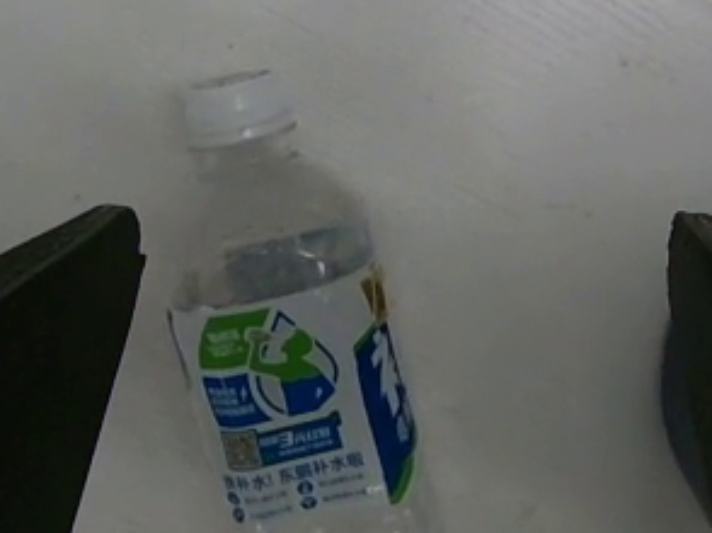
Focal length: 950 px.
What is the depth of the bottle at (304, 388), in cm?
27.0
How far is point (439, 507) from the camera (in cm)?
34.6
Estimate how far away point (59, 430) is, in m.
0.119
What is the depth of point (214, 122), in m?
0.271
